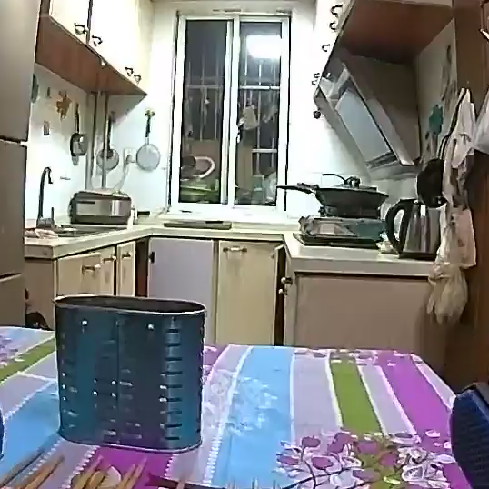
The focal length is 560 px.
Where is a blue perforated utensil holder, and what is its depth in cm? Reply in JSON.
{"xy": [126, 352], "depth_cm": 51.2}
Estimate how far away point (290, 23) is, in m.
3.701
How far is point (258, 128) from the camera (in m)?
3.814
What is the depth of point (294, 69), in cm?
371.8
